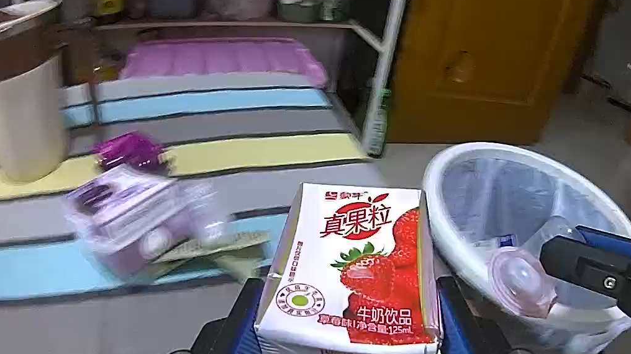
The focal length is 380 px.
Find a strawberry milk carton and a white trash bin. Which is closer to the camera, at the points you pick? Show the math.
Strawberry milk carton: at (348, 316), depth ≈ 10.2 cm
White trash bin: at (485, 190), depth ≈ 42.7 cm
Comparison: 10.2 < 42.7
Closer: strawberry milk carton
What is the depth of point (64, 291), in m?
0.176
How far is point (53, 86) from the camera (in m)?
0.225
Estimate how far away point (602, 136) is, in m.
2.071
